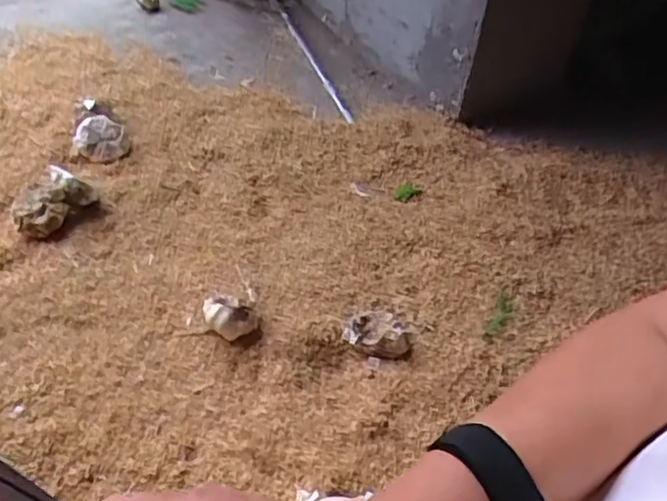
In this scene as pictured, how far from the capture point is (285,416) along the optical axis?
0.71 metres

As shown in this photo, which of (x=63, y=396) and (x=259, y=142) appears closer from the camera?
(x=63, y=396)

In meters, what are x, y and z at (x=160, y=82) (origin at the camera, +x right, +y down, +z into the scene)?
(-0.304, -0.295, 1.094)

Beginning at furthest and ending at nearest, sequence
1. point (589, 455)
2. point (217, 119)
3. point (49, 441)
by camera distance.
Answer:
point (217, 119) > point (49, 441) > point (589, 455)

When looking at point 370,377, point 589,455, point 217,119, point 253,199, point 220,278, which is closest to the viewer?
point 589,455

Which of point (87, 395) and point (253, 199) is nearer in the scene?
point (87, 395)

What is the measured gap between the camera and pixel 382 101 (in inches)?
48.60

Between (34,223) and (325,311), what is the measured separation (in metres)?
0.40

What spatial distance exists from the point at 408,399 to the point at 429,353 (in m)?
0.07

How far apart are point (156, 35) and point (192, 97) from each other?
18.3cm

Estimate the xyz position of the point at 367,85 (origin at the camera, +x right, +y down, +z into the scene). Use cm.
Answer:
(6.9, -33.7, 127.0)

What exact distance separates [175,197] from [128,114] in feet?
0.67

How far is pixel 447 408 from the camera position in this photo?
740 mm

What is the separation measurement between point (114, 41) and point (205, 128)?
0.33 meters

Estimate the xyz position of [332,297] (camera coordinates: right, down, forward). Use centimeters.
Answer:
(-0.1, 6.3, 83.1)

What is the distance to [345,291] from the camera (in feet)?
2.75

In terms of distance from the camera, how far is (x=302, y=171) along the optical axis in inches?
39.85

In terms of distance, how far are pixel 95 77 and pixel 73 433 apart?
66.8 cm

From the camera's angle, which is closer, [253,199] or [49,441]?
[49,441]

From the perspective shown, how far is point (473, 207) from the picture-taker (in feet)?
3.30

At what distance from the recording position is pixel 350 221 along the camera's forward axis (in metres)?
0.95

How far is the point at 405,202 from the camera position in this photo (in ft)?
3.32

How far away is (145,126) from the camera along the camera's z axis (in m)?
1.01
